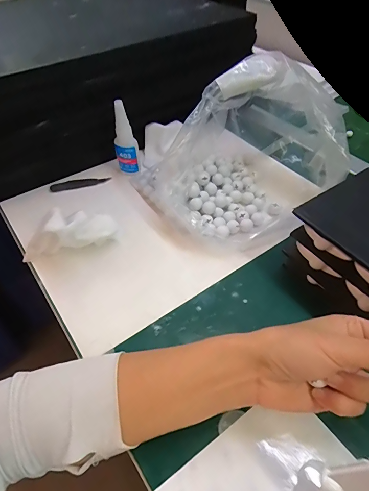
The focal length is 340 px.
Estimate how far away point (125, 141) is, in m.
0.460
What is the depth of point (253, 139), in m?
0.364
